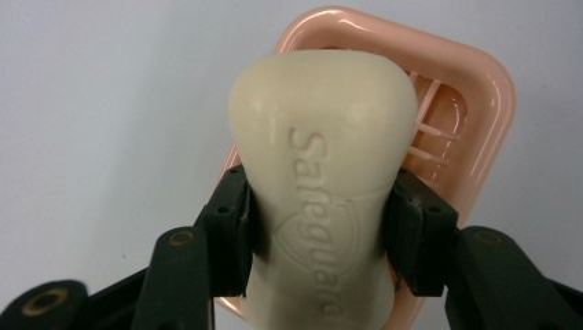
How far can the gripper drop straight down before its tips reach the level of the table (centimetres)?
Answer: 2.8 centimetres
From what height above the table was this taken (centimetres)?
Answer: 14.1 centimetres
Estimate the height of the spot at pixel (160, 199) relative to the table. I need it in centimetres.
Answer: 0.0 centimetres
